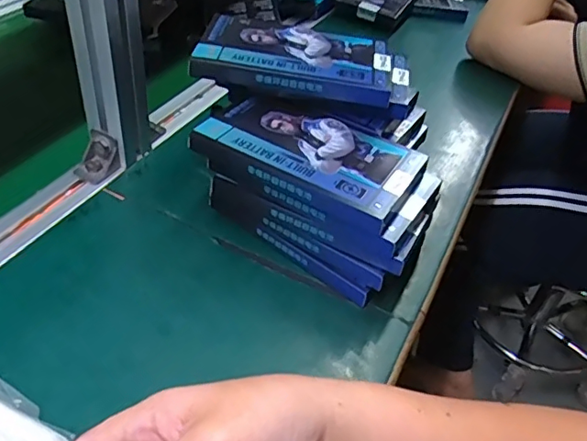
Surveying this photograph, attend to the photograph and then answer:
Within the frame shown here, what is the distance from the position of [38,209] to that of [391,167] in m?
0.298

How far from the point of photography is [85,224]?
460 mm

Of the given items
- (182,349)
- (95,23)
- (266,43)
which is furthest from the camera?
(266,43)

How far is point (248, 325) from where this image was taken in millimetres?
411

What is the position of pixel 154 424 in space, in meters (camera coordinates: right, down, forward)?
(-0.065, 0.095, 0.257)

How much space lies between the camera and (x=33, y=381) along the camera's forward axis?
354 millimetres

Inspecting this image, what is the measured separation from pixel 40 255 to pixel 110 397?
135mm

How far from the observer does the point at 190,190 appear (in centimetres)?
50.7

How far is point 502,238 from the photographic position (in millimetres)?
950

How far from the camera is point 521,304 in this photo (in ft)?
4.151

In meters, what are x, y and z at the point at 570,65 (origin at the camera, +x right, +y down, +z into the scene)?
(0.340, -0.189, 0.677)

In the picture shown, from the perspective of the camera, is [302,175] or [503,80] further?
[503,80]

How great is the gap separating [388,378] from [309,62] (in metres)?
0.259

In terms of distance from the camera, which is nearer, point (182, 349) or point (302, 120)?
point (182, 349)

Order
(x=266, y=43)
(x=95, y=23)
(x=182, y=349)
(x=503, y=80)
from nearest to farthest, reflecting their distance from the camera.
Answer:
1. (x=182, y=349)
2. (x=95, y=23)
3. (x=266, y=43)
4. (x=503, y=80)

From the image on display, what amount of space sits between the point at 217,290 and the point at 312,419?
192mm

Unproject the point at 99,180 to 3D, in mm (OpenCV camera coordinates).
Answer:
(-177, -36, 504)

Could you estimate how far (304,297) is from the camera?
1.418 feet

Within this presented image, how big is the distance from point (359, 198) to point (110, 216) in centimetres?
22.1

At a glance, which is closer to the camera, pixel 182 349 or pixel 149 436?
pixel 149 436

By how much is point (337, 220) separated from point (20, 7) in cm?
54.6

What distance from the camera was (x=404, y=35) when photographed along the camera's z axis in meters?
0.846

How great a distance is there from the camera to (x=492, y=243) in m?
0.958
